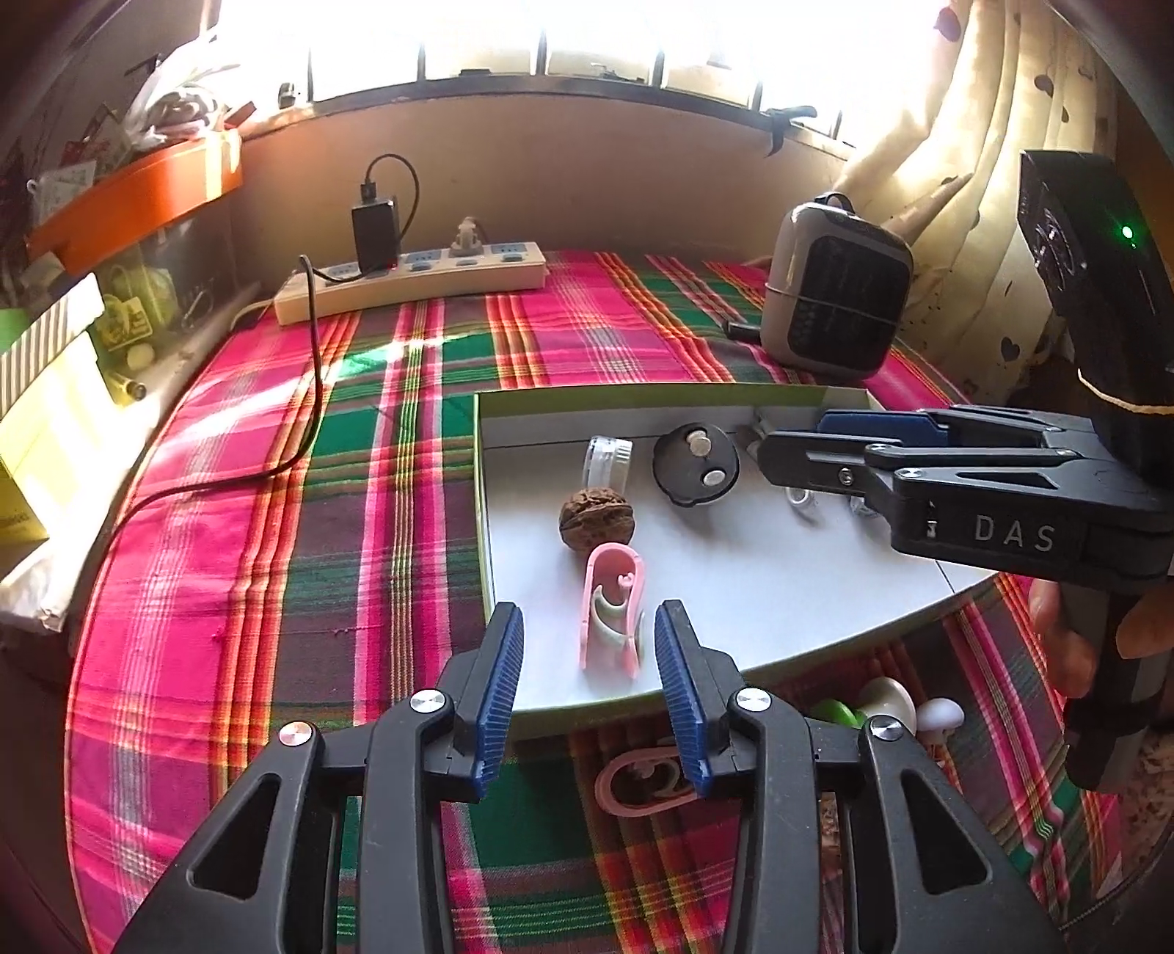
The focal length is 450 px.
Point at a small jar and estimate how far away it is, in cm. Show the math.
Location: (608, 459)
Endpoints: (584, 460), (629, 468)
Size in pixels = √((629 − 584)² + (468 − 460)²) = 46 px
True size ≈ 1.9 cm
Depth = focal length × true size / size in pixels = 450 × 1.9 / 46 = 18.6 cm
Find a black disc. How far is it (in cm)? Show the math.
Location: (696, 464)
Endpoints: (656, 483), (733, 445)
Size in pixels = √((733 − 656)² + (483 − 445)²) = 86 px
True size ≈ 4.1 cm
Depth = focal length × true size / size in pixels = 450 × 4.1 / 86 = 21.5 cm
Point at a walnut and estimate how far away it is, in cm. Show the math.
Location: (595, 517)
Endpoints: (560, 533), (632, 507)
Size in pixels = √((632 − 560)² + (533 − 507)²) = 77 px
True size ≈ 3.0 cm
Depth = focal length × true size / size in pixels = 450 × 3.0 / 77 = 17.5 cm
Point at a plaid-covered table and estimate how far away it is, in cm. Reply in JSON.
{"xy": [241, 528], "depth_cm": 17.8}
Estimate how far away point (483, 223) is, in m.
0.458
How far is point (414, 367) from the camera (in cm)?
27.7
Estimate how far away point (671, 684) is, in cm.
9.5
